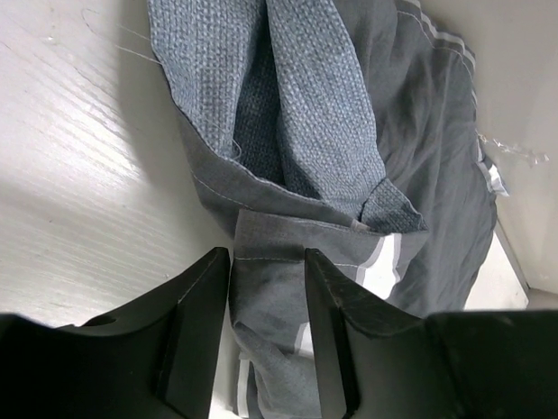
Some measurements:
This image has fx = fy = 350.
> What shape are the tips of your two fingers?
Each finger narrows toward a blunt, squared-off tip.
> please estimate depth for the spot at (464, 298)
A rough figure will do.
About 45 centimetres.
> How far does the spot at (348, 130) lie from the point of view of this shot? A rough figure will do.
About 18 centimetres.
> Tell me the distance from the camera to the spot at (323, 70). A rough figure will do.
About 16 centimetres.
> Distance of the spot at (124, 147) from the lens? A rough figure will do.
About 16 centimetres.
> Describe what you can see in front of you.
My two black gripper fingers reach in from the bottom of the view over some rumpled grey fabric. A bluish-grey textured piece of fabric lies against darker grey fabric with some white strips on it. They rest on a pale, smooth surface, and a few loose threads are visible.
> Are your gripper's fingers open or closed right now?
They are open.
